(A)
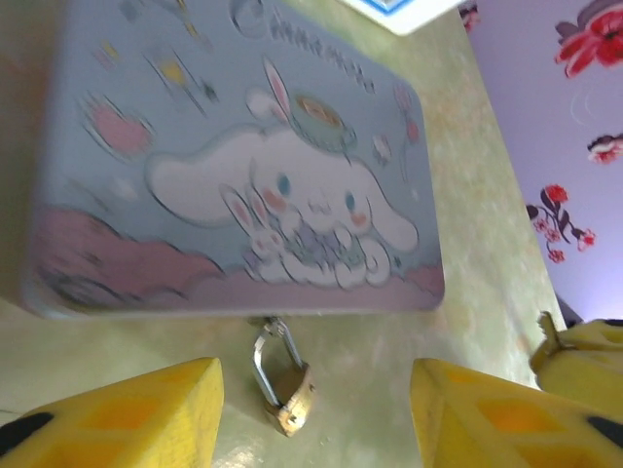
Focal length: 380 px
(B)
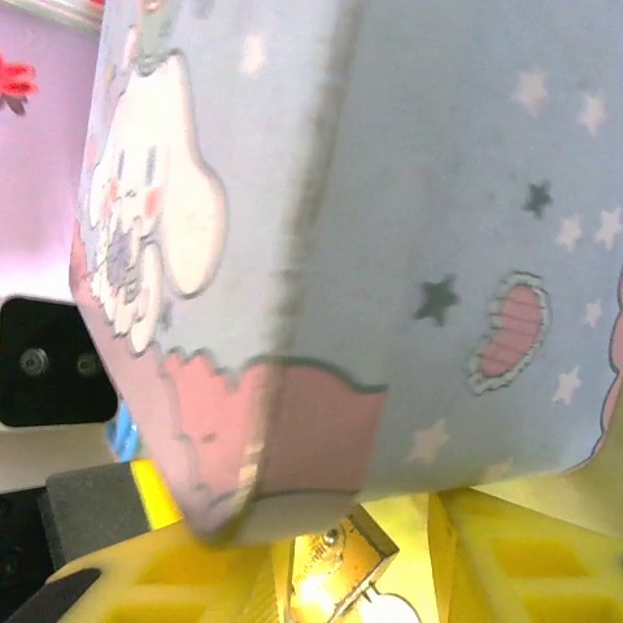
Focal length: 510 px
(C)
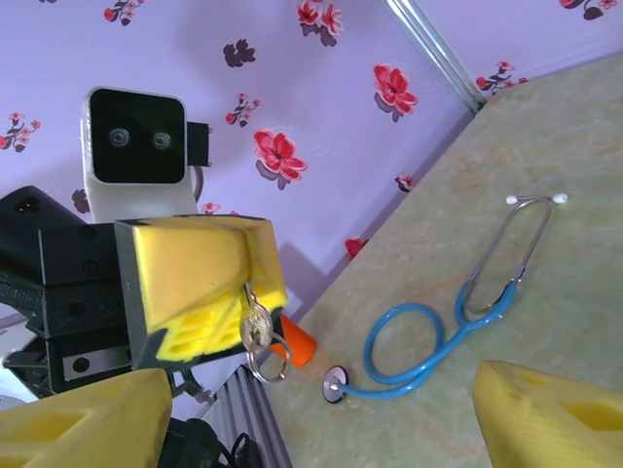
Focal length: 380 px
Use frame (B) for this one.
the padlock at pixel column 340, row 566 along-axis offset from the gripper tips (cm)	0.8
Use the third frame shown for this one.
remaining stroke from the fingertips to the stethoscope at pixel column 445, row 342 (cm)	24.8
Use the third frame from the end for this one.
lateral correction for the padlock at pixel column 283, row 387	left
